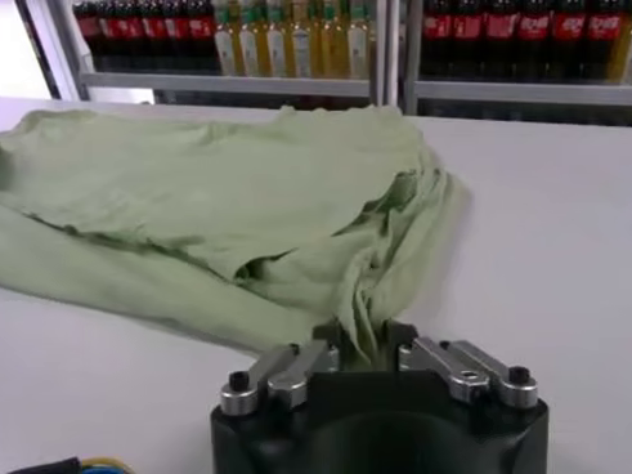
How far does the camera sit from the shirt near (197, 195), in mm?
Approximately 400 millimeters
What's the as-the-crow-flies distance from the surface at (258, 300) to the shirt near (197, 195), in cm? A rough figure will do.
Approximately 16 centimeters
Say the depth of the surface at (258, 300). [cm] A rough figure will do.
Approximately 28 centimeters
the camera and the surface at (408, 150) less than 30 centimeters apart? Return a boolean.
False
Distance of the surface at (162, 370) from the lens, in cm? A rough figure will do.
Approximately 25 centimeters
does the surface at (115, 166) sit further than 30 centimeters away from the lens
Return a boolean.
True
